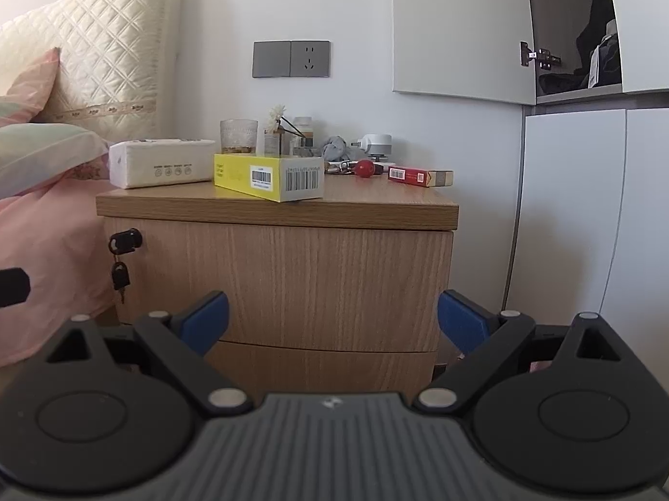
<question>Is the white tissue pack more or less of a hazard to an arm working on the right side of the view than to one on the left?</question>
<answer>Less.</answer>
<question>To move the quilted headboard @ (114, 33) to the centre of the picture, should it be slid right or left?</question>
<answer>Right.</answer>
